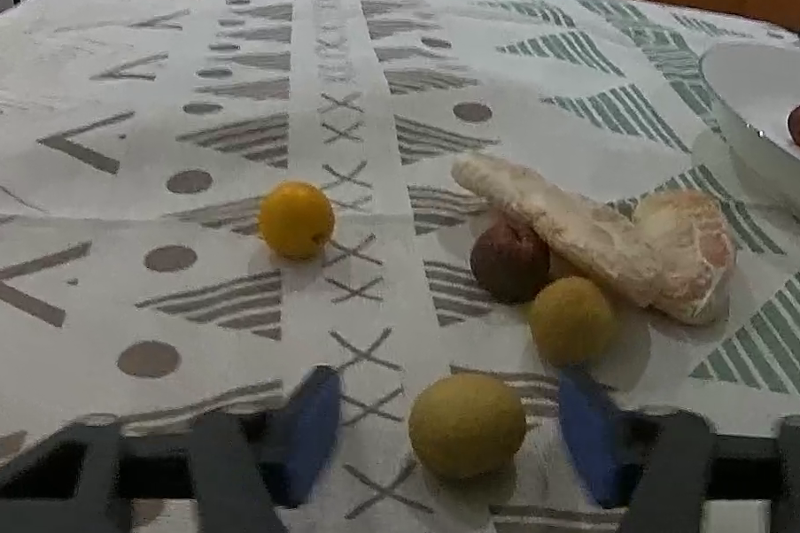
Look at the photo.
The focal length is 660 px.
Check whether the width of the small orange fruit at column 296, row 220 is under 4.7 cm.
Yes.

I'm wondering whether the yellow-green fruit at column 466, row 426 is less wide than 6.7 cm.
Yes.

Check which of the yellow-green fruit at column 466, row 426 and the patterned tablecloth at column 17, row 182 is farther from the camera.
The patterned tablecloth.

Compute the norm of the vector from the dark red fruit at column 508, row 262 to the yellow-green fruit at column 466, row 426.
7.1 cm.

